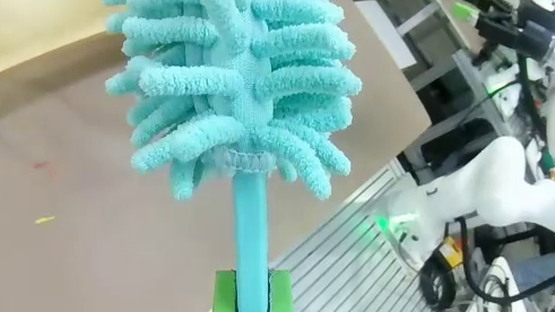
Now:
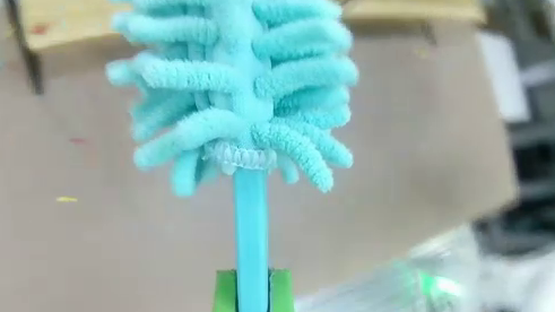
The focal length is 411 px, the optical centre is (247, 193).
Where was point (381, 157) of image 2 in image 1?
hidden
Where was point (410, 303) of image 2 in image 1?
[375, 245]
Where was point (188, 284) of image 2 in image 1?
[177, 268]
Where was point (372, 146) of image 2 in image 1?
hidden
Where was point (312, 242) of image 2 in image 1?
[272, 201]
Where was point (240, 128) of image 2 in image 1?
moved
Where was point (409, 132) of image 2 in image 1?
hidden
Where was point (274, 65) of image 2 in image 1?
moved
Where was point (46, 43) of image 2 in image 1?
[2, 68]
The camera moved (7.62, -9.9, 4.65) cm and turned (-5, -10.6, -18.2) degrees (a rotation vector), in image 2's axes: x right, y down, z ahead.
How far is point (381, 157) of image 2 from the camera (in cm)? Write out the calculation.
Match in image 1: hidden, so can't triangulate
Estimated depth: about 76.3 cm
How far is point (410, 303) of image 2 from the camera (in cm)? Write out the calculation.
Match in image 1: (375, 245)
Lens distortion: too large to triangulate
Estimated depth: about 95.3 cm
